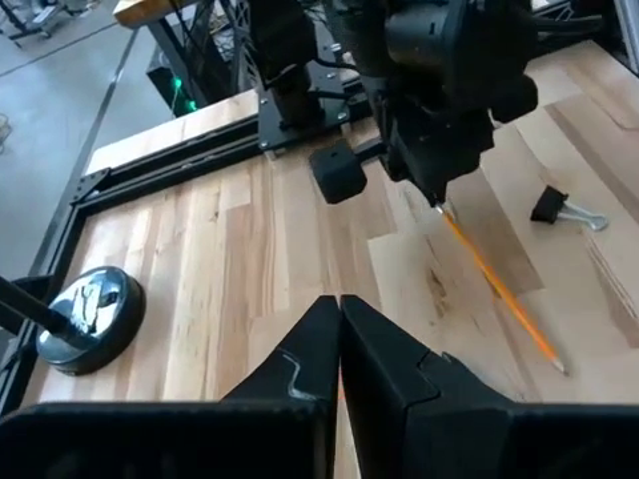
Prompt: What is the distance between the camera and pixel [467, 135]?
Response: ~32.4 cm.

Prompt: What's the distance to pixel [289, 358] from the camera position?
Response: ~7.1 cm.

Prompt: what's the real distance pixel [289, 358] to pixel [523, 249]
Response: ~36.0 cm.

Prompt: Estimate the distance between the camera and pixel [75, 277].
Response: ~56.9 cm.

